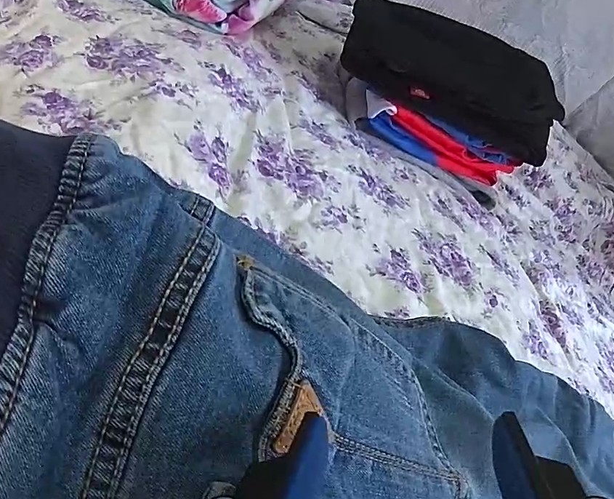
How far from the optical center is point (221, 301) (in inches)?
5.01

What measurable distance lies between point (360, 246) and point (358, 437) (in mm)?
173

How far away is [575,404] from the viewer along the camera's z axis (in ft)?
0.852

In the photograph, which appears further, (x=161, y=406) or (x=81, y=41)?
(x=81, y=41)

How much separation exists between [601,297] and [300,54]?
65.2cm

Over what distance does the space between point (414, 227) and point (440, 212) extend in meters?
0.069

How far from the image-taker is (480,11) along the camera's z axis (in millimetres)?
726

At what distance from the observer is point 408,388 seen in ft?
0.624

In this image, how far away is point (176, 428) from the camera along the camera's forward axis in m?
0.103

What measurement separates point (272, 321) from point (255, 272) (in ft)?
0.073

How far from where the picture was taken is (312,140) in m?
0.382

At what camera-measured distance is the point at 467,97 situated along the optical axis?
17.51 inches

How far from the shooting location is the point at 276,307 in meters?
0.145

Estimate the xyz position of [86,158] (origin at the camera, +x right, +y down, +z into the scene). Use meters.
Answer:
(-0.066, -0.028, 0.120)

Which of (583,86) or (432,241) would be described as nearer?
(432,241)

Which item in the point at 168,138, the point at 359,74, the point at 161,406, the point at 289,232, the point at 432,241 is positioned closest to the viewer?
the point at 161,406

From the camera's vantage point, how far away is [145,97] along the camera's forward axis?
0.258m

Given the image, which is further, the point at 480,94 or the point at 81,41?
the point at 480,94

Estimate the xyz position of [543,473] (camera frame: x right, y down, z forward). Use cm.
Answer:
(4.9, 4.8, 7.7)

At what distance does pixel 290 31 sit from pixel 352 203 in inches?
14.95

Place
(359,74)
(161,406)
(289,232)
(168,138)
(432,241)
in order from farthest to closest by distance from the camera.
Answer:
(359,74), (432,241), (289,232), (168,138), (161,406)

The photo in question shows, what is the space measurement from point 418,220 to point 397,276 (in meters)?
0.108

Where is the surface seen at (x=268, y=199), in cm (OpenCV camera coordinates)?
(-2.5, -3.2, 28.5)
